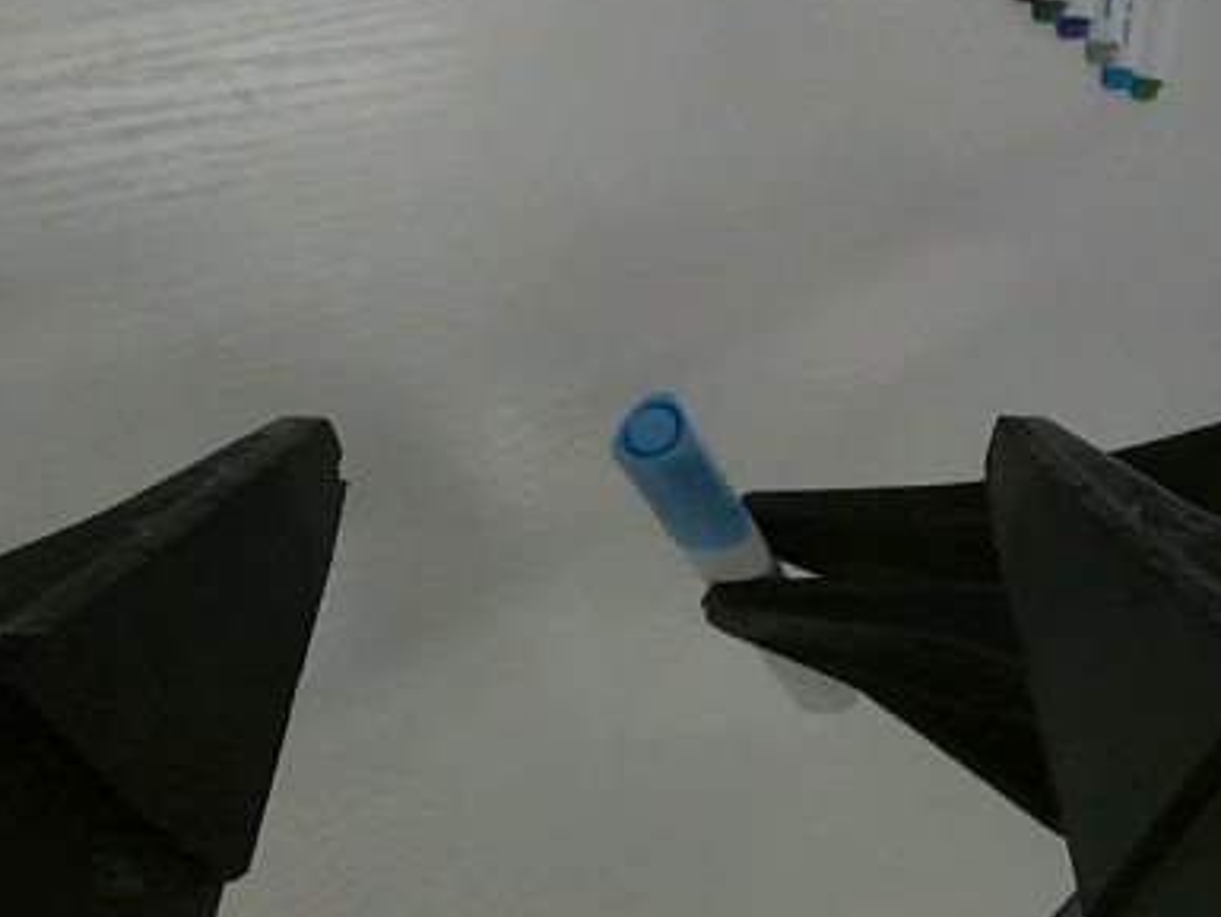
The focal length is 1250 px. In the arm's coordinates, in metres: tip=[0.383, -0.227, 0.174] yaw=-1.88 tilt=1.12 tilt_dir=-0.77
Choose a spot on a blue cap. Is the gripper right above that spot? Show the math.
Blue cap: at (661, 455)
Where the gripper would land: (193, 405)
Offset right in the image ≈ 0.021 m
Offset up in the image ≈ -0.005 m
Image right, in the arm's axes = (cos(yaw), sin(yaw)) = (cos(-1.88), sin(-1.88)) = (-0.304, -0.953)
Image up, in the arm's axes = (-sin(yaw), cos(yaw)) = (0.953, -0.304)
Move = offset right × image right + offset up × image up = 0.021 × (-0.304, -0.953) + (-0.005) × (0.953, -0.304) = (-0.011, -0.018) m
Goal = tip + move = (0.383, -0.227) + (-0.011, -0.018) = (0.372, -0.245) m
Length of the move = √((-0.011)² + (-0.018)²) = 0.021 m
Lined up (within 0.02 m)? 0.021 ≥ 0.02, so no
